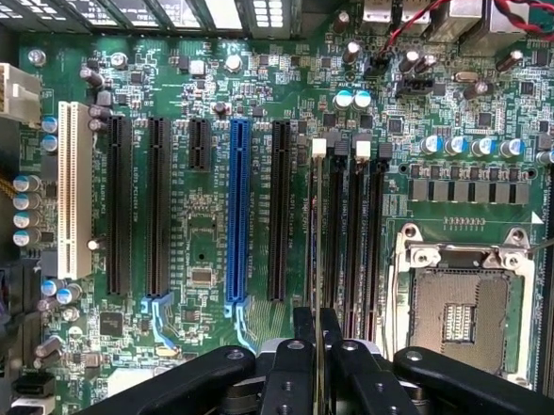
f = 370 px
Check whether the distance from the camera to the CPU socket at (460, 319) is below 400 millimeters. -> Yes
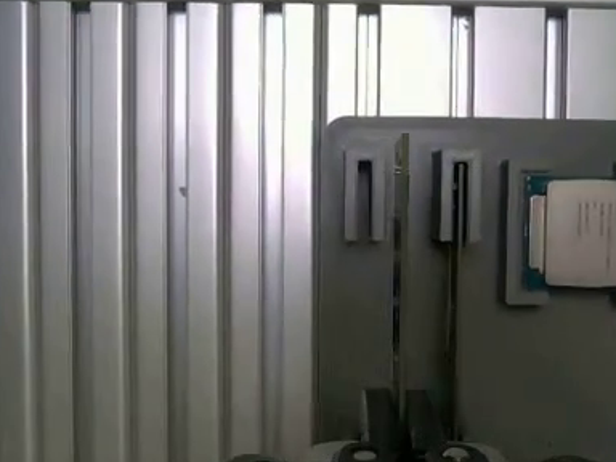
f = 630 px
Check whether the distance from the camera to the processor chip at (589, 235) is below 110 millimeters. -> No
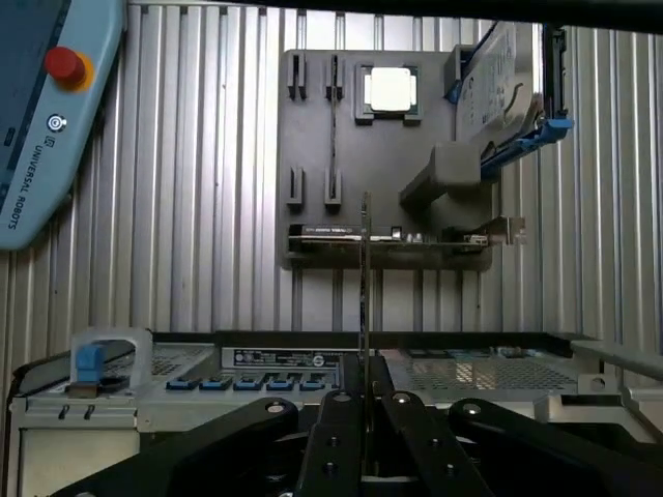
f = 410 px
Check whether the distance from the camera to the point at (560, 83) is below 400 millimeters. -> Yes
